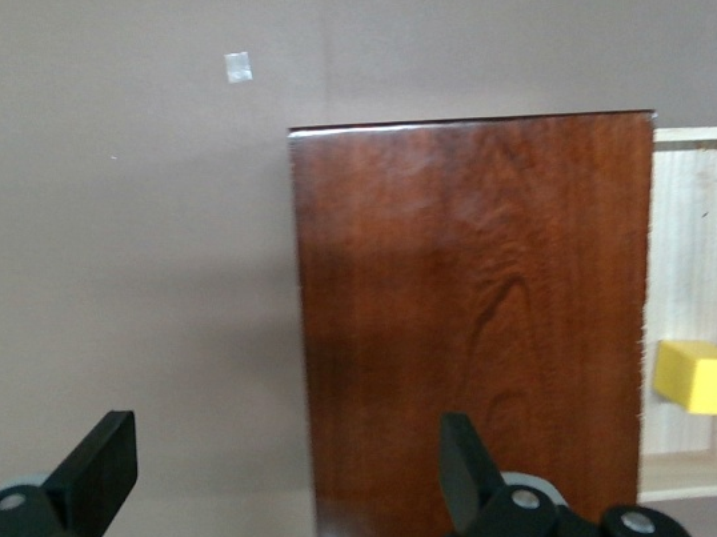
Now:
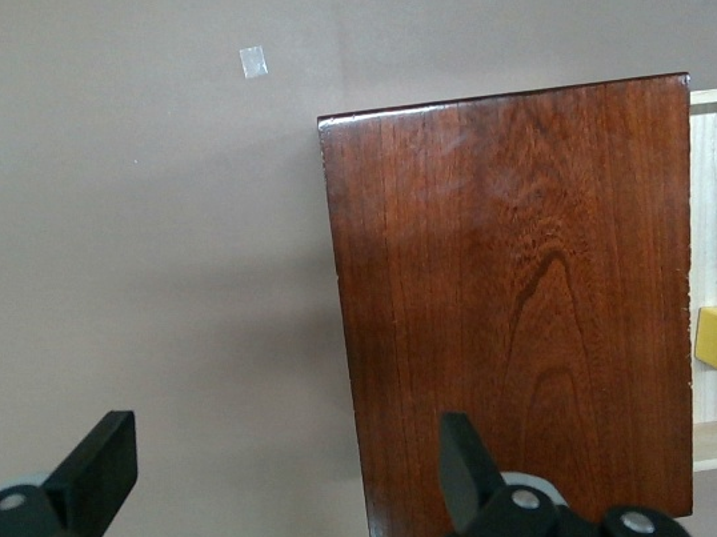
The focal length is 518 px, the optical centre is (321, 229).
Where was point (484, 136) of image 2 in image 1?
[452, 158]
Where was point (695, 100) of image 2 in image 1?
[663, 137]
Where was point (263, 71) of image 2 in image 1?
[247, 77]
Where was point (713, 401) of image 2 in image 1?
[667, 433]
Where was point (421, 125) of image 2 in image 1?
[391, 144]
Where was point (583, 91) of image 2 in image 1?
[551, 121]
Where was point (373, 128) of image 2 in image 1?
[343, 143]
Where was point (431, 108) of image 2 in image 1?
[401, 127]
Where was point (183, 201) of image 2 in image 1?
[158, 201]
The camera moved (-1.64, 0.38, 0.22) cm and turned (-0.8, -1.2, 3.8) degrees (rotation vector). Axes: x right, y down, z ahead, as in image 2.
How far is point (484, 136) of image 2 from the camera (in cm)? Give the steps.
In image 1: (452, 158)
Lens distortion: small
Without the rotation = (452, 158) rotated by (0.8, 1.2, -3.8) degrees = (459, 141)
Disparity in x = 459 - 484 = -25 px
Pixels from centre = 459 - 321 = 138 px
Depth = (focal length × move right - pixels from centre × move ahead) / disparity = (518 × (-1.64) - 138 × 0.22) / (-25) = (-849.52 - 30.36) / (-25) = -879.88 / (-25) = 35.2 cm
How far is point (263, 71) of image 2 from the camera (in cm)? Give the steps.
In image 1: (247, 77)
Lens distortion: small
Without the rotation = (247, 77) rotated by (0.8, 1.2, -3.8) degrees = (248, 74)
Disparity in x = 248 - 263 = -15 px
Pixels from centre = 248 - 321 = -73 px
Depth = (focal length × move right - pixels from centre × move ahead) / disparity = (518 × (-1.64) - (-73) × 0.22) / (-15) = (-849.52 - (-16.06)) / (-15) = -833.46 / (-15) = 55.6 cm
